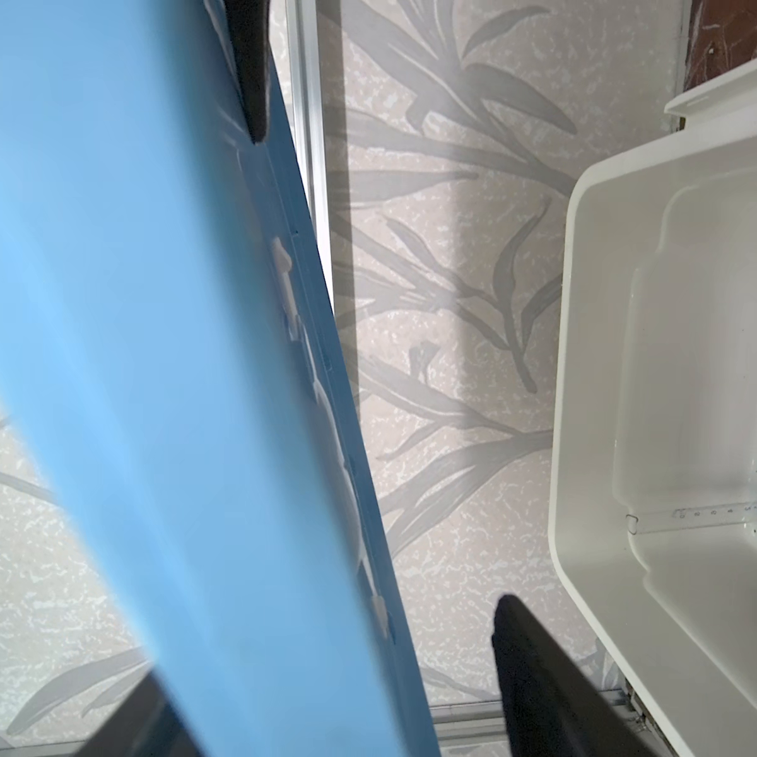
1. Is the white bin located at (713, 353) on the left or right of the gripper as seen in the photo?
right
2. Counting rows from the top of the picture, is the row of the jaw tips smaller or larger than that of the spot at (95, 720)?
smaller
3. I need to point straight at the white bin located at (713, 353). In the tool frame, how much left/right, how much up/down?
right 29.2 centimeters, down 5.3 centimeters
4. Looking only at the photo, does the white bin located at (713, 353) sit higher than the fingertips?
yep
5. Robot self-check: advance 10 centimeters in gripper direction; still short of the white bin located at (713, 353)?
yep
